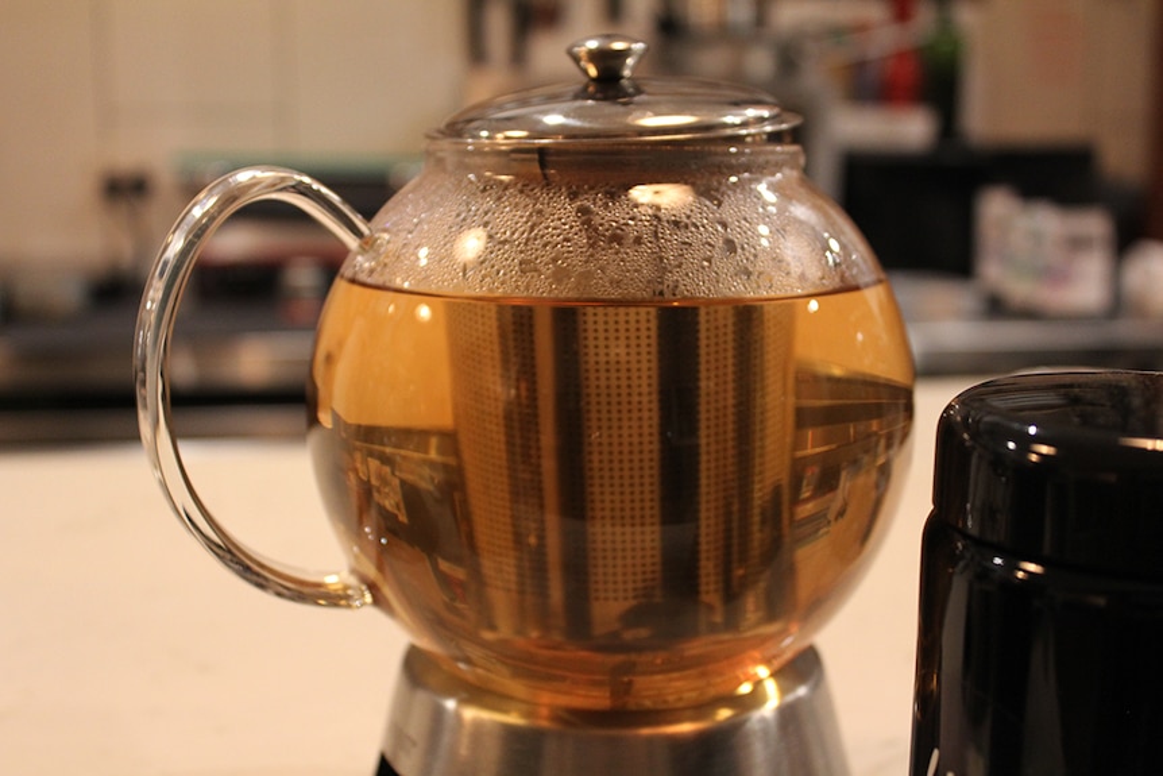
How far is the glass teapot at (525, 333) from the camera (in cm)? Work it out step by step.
Edge pixels: (133, 372), (912, 372)
Actual size ≈ 26.0 cm
Size in the image = 912 - 133 = 779 px
Focal length ≈ 1190 px
Depth = focal length * actual size / size in the image = 1190 * 26.0 / 779 = 39.7 cm
